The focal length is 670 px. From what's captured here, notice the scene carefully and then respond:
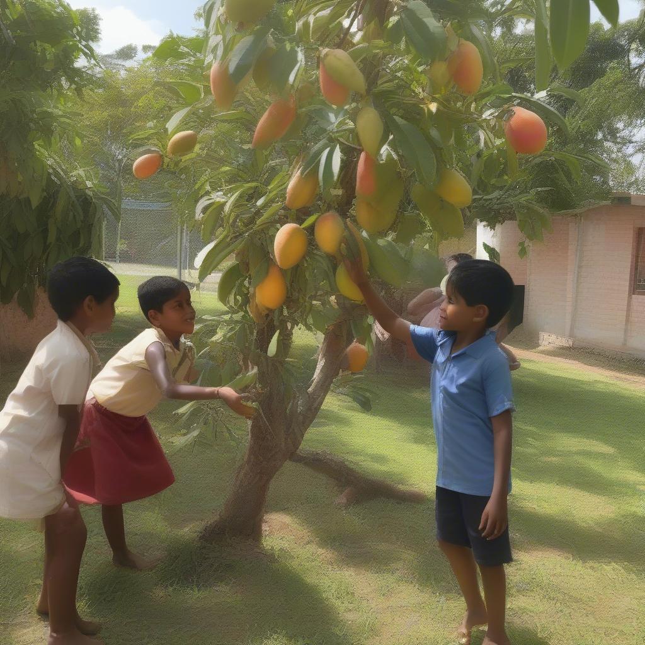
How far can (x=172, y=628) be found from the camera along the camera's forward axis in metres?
1.87

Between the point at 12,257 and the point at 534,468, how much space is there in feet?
11.7

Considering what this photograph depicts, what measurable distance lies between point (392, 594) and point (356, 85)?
159 centimetres

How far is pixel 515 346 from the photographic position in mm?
9648

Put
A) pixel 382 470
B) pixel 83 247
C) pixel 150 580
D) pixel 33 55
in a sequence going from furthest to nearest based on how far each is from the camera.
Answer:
pixel 83 247
pixel 33 55
pixel 382 470
pixel 150 580

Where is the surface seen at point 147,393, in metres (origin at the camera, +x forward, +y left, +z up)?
(2.02, 0.53, -0.21)

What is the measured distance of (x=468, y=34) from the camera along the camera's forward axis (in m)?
1.43

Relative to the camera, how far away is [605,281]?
8742 mm

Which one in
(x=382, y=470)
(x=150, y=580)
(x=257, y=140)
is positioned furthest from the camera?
(x=382, y=470)

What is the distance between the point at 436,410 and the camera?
1.86m

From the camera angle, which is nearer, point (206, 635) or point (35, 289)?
point (206, 635)

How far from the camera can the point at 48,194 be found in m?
4.68

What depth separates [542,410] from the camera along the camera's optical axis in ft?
16.9

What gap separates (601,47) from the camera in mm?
10000

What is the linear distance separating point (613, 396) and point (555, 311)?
3.91 m

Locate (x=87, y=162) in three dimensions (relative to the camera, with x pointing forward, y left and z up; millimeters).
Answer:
(5570, 1953, 1326)

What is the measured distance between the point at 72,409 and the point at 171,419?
231 centimetres

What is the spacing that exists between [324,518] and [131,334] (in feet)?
15.4

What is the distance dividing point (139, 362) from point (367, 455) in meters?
1.93

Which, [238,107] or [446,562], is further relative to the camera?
[446,562]

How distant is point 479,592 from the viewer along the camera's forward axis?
194 cm

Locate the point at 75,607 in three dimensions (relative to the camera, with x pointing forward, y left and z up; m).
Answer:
(1.75, 0.64, -0.74)

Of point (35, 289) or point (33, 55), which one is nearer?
point (33, 55)
